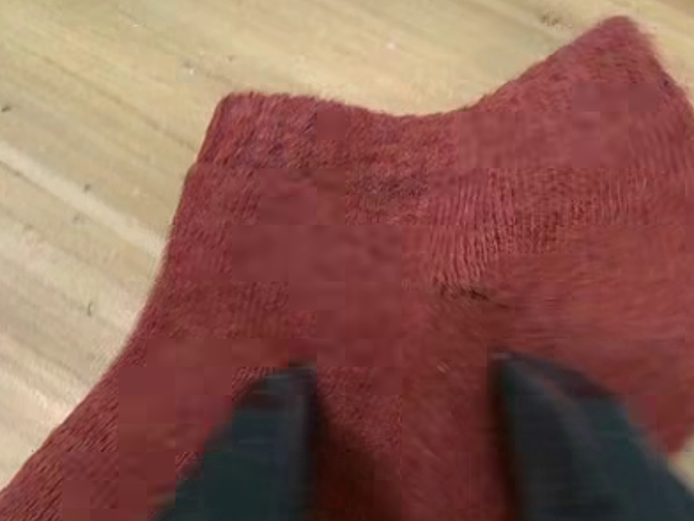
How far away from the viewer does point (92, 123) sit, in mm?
Approximately 125 mm.
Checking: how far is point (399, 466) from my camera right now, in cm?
Approximately 9.2 cm.
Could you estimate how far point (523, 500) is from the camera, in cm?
8.5 cm.
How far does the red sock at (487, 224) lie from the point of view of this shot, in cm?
Depth: 11.1 cm.
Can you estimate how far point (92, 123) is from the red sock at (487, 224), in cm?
It comes to 7.2 cm.
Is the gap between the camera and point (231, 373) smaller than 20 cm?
Yes.
